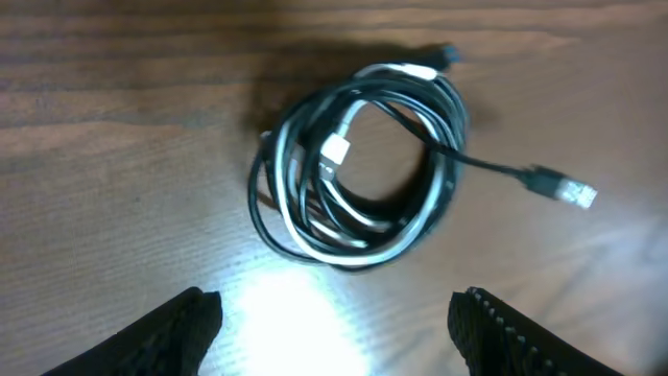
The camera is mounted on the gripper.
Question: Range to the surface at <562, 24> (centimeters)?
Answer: 24.7 cm.

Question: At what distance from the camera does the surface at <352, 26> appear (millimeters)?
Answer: 198 mm.

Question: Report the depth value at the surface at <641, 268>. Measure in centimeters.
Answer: 32.6 cm.

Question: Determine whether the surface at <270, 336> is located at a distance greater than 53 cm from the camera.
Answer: No.

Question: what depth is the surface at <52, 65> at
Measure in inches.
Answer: 6.1 in.

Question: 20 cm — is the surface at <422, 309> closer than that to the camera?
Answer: No.

